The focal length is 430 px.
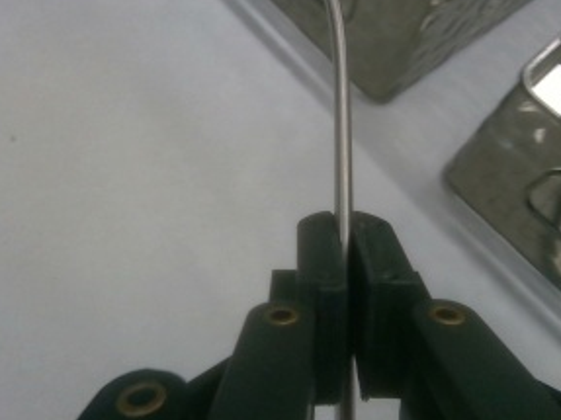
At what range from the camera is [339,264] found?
0.081m

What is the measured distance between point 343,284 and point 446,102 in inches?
7.76

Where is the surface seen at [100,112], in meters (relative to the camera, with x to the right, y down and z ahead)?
(-0.091, -0.049, 0.220)

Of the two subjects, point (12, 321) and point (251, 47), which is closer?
point (12, 321)

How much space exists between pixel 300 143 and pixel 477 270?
10.9 cm

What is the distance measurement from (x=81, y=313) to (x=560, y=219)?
0.206 metres

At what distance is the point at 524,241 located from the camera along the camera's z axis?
196 millimetres

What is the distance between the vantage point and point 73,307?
18.5 cm

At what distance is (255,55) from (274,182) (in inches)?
3.09

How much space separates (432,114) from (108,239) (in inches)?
7.10

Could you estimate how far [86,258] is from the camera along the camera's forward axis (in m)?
0.193

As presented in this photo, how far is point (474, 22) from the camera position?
223 mm

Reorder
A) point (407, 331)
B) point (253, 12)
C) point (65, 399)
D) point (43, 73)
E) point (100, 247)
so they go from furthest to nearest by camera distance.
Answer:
point (253, 12), point (43, 73), point (100, 247), point (65, 399), point (407, 331)

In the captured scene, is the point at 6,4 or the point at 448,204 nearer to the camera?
the point at 448,204

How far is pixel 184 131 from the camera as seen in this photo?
0.721 feet

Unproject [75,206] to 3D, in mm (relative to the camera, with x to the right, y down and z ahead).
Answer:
(-95, -2, 202)

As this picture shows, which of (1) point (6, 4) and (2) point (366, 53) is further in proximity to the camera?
(1) point (6, 4)

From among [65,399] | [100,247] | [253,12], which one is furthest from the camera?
[253,12]

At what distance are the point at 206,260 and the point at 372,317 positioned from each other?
0.132 metres

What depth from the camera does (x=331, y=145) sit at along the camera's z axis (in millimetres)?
222

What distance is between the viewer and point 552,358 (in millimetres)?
190

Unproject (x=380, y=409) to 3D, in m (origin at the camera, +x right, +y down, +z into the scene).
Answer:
(0.043, 0.085, 0.178)

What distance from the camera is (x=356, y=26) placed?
204 millimetres
